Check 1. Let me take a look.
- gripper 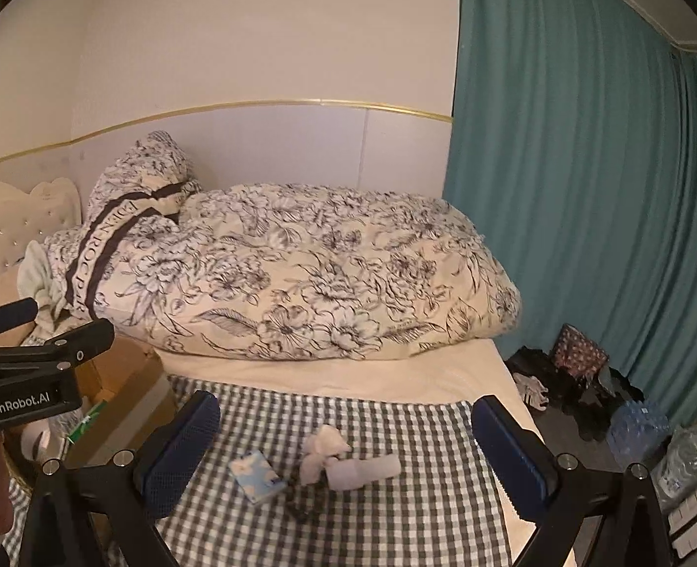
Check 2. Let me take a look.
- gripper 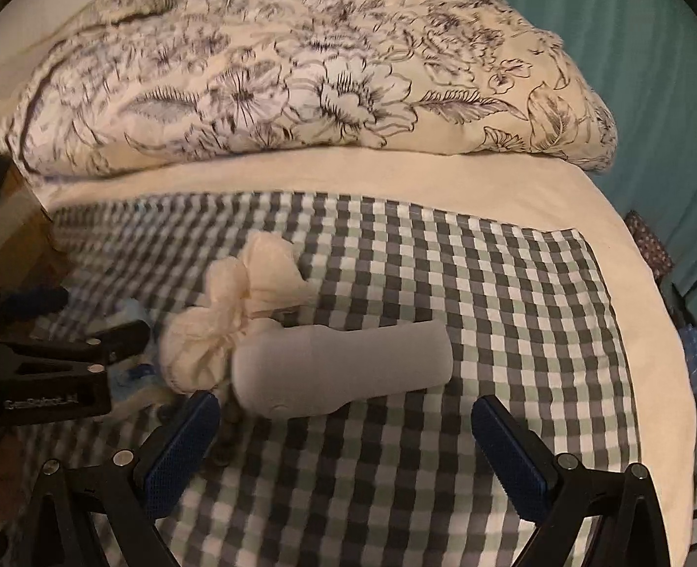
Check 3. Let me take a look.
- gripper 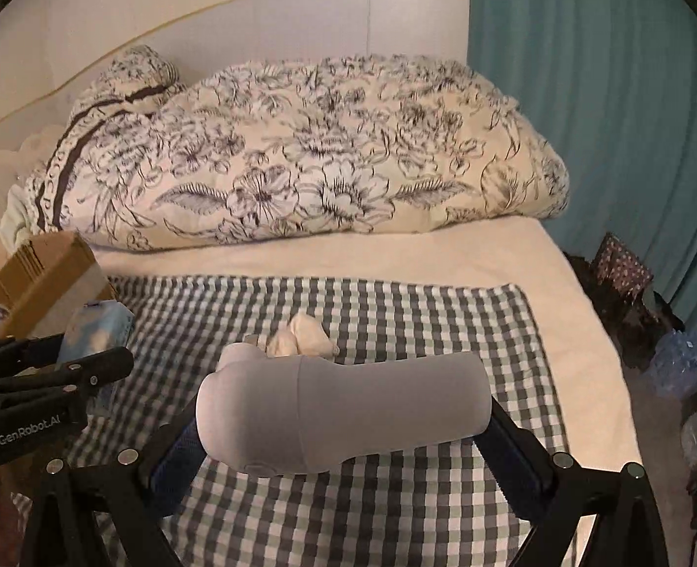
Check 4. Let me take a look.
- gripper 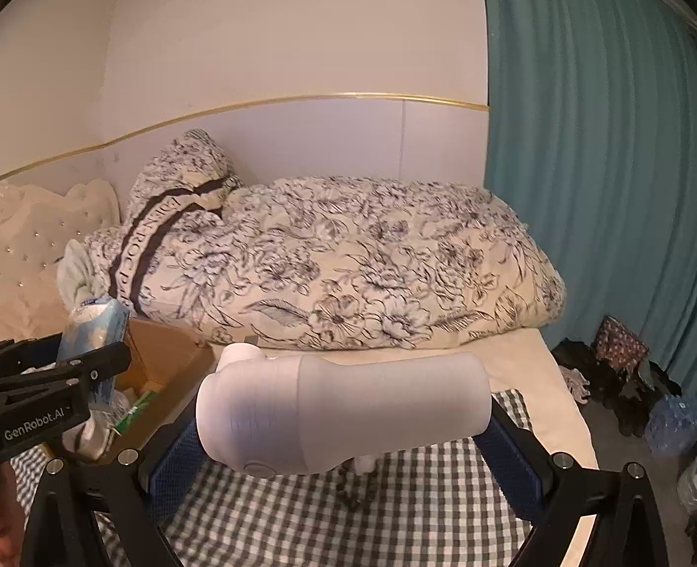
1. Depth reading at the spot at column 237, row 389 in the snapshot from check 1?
Approx. 481 mm
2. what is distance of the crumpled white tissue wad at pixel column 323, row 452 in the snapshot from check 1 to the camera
Approx. 344 mm
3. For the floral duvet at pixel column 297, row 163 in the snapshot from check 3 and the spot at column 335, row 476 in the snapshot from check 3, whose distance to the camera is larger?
The floral duvet at pixel column 297, row 163 in the snapshot from check 3
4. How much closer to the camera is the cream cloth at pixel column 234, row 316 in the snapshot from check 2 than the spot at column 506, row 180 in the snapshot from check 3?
281 mm
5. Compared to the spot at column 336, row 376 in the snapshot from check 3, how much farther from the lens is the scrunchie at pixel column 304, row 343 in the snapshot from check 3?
Approx. 161 mm
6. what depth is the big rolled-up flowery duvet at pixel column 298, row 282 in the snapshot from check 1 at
Approx. 589 mm
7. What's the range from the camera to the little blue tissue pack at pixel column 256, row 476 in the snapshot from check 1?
Approx. 324 mm
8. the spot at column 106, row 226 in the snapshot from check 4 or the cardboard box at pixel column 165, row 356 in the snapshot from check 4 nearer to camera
The cardboard box at pixel column 165, row 356 in the snapshot from check 4
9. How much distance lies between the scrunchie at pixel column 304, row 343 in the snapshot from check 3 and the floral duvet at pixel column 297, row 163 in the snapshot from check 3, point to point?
Approx. 271 mm
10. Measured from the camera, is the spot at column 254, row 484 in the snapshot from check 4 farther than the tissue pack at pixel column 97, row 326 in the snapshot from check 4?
Yep
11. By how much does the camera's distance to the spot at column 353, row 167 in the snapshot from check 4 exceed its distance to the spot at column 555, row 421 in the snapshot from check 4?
Approx. 776 mm
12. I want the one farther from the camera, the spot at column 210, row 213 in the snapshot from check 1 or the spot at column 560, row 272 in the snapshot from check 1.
The spot at column 560, row 272 in the snapshot from check 1
